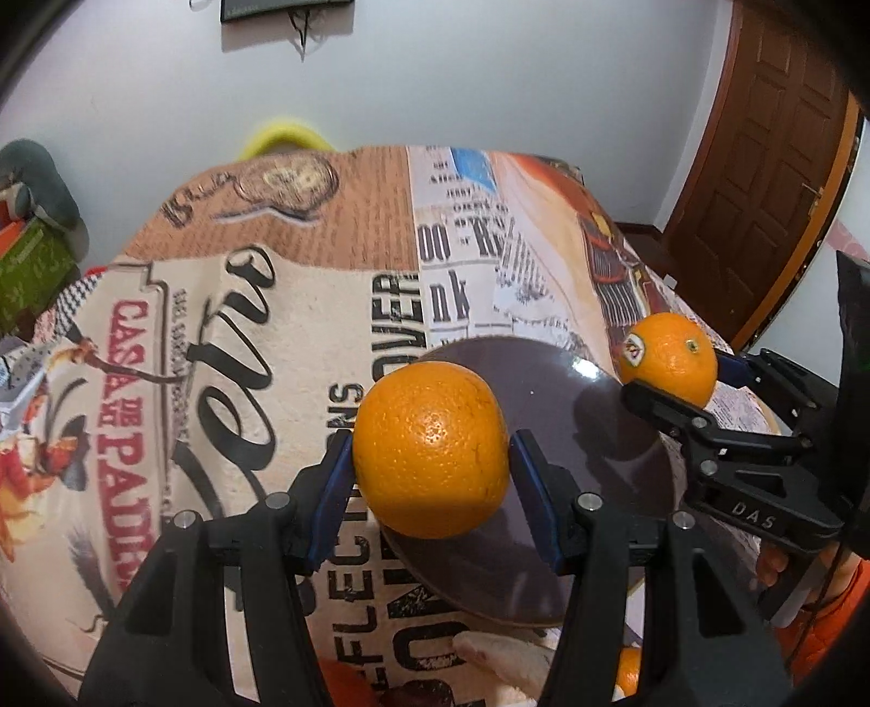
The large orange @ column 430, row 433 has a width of 51 mm.
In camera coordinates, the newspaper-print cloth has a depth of 175 mm.
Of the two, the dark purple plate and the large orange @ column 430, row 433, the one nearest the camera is the large orange.
